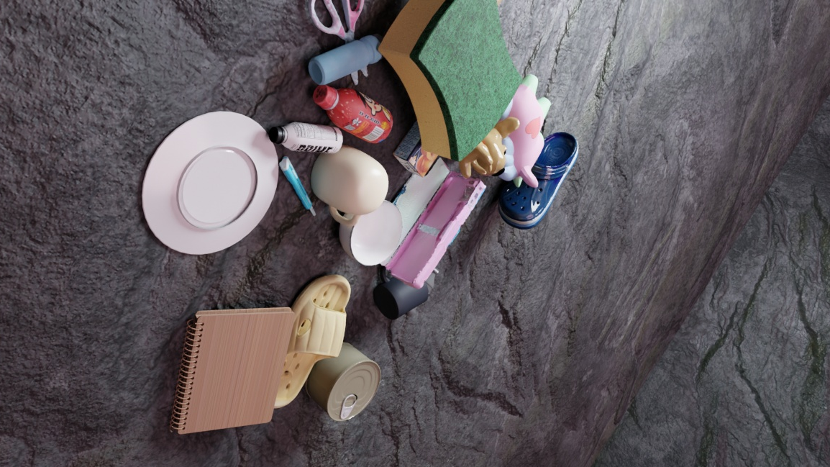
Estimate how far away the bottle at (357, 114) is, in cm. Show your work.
Edge pixels: (314, 90), (390, 132)
Actual size parallel to the image plane ≈ 12.9 cm
Size in the image = sqrt((390 - 314)^2 + (132 - 90)^2) = 87 px
Focal length ≈ 660 px
Distance from the camera = focal length * actual size / size in the image = 660 * 12.9 / 87 = 97.9 cm
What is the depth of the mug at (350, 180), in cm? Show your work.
Edge pixels: (320, 154), (369, 213)
Actual size parallel to the image plane ≈ 11.9 cm
Size in the image = sqrt((369 - 320)^2 + (213 - 154)^2) = 77 px
Distance from the camera = focal length * actual size / size in the image = 660 * 11.9 / 77 = 102.0 cm
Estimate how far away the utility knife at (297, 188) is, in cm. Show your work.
Edge pixels: (283, 156), (314, 216)
Actual size parallel to the image plane ≈ 10.2 cm
Size in the image = sqrt((314 - 283)^2 + (216 - 156)^2) = 68 px
Distance from the camera = focal length * actual size / size in the image = 660 * 10.2 / 68 = 99.0 cm
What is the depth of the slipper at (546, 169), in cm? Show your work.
Edge pixels: (576, 140), (505, 221)
Actual size parallel to the image plane ≈ 22.4 cm
Size in the image = sqrt((576 - 505)^2 + (221 - 140)^2) = 108 px
Distance from the camera = focal length * actual size / size in the image = 660 * 22.4 / 108 = 136.9 cm
